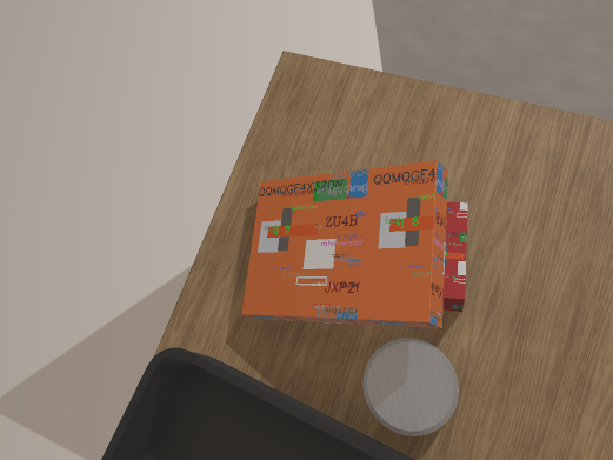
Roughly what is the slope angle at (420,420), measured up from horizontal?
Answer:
about 0 degrees
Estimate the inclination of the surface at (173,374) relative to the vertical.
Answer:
about 0 degrees
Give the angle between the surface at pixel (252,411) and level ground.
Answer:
about 0 degrees
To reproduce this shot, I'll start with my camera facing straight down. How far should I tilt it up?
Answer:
about 20 degrees
